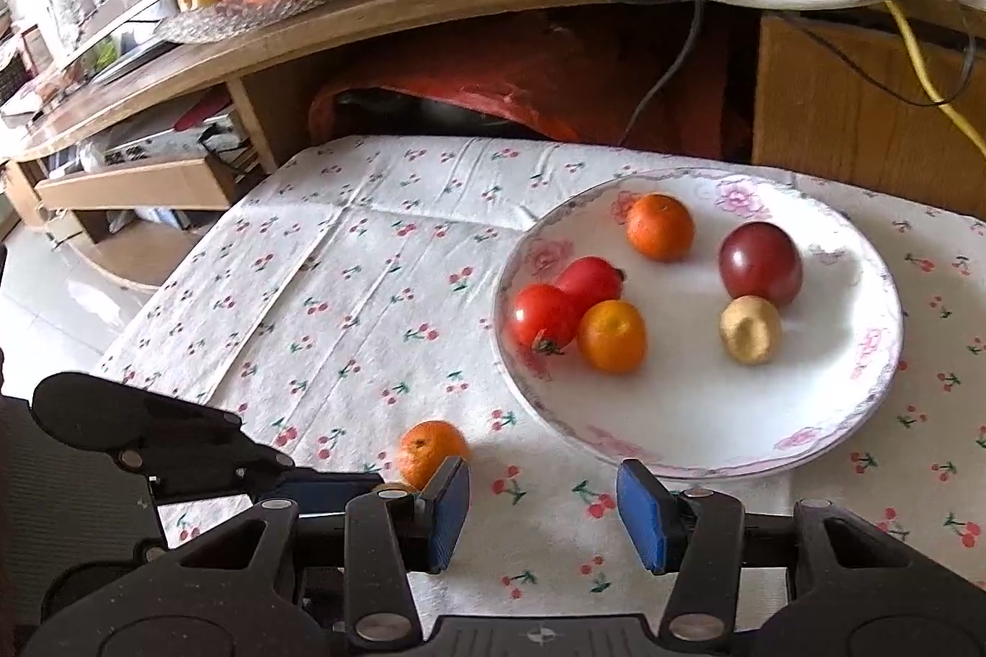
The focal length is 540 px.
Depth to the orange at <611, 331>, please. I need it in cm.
21.5
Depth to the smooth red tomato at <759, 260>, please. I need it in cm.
22.1
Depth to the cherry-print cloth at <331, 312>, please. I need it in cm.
29.9
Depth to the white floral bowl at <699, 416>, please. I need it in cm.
21.5
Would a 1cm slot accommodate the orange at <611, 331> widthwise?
no
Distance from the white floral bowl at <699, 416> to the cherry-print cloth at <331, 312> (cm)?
21.4
